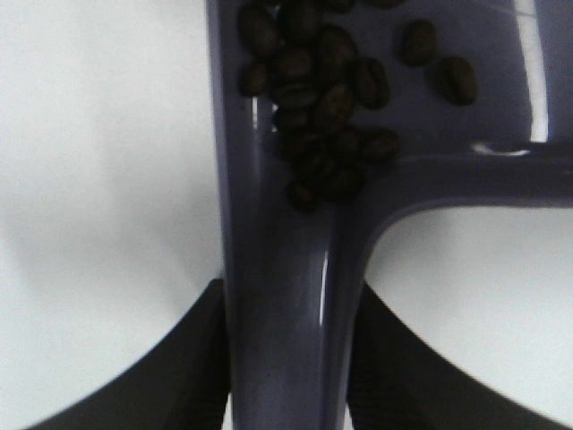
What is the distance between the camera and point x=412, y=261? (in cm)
The camera is 13.1 centimeters from point x=412, y=261.
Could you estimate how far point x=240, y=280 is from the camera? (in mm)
Close to 138 millimeters.
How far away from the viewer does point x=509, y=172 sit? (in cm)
Somewhere near 12.6 centimeters.
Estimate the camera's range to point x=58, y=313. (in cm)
Roughly 14.7 centimeters.
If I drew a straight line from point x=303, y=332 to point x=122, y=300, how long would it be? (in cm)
About 6.0 centimeters apart.
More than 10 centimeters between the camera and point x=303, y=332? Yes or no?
Yes
